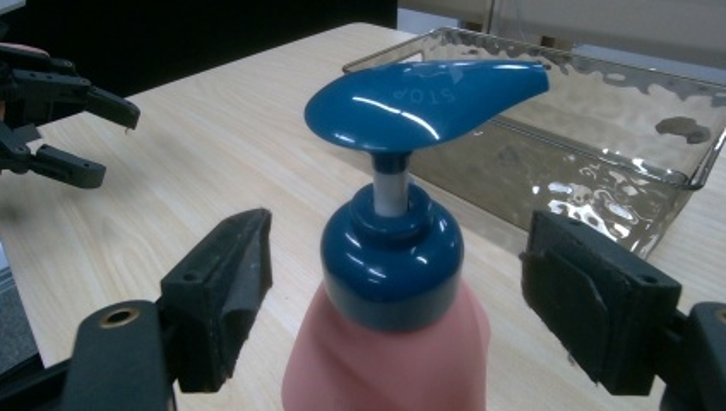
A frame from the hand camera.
How far back from the lens is the point at x=336, y=199, in centimetres? A rough figure will do. Just the number.
31

How far back from the lens is the point at x=392, y=196, in centimetres? A rough figure will do. Just the number.
8

Tell me how far into the scene the point at x=129, y=295 sits, measured from the camera. Give it in centimetres. A rough figure will do. Just the number.
25

Any idea how far the point at x=336, y=199 is from the point at x=725, y=283, in centimetres? A rough figure will do. Just the number.
27

